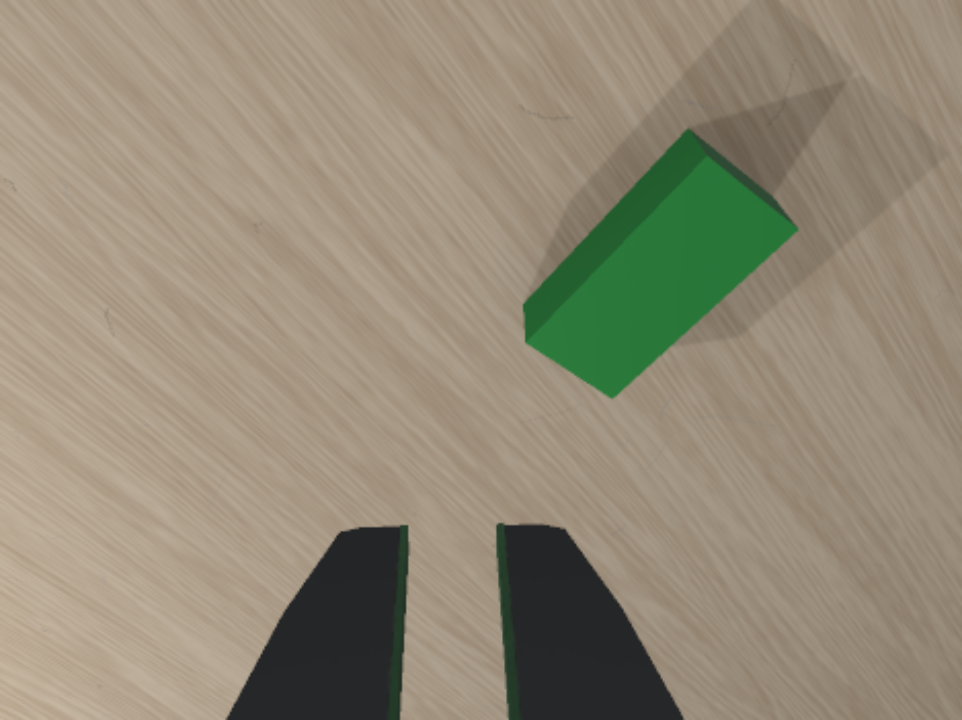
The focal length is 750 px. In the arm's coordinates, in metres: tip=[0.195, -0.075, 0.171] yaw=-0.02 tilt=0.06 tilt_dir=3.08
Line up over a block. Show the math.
Block: at (655, 265)
Spot straight below the gripper: (471, 222)
Error right in the picture ≈ 0.045 m
Error up in the picture ≈ -0.001 m
Picture right, in the arm's axes = (cos(yaw), sin(yaw)) = (cos(-0.02), sin(-0.02)) = (1.000, -0.020)
Picture up, in the arm's axes = (-sin(yaw), cos(yaw)) = (0.020, 1.000)
Move = error right × picture right + error up × picture up = 0.045 × (1.000, -0.020) + (-0.001) × (0.020, 1.000) = (0.045, -0.002) m
Target = tip + move = (0.195, -0.075) + (0.045, -0.002) = (0.240, -0.077) m
Distance to move = √(0.045² + (-0.002)²) = 0.045 m
Lined up to begin with (within 0.02 m)? 0.045 ≥ 0.02, so no
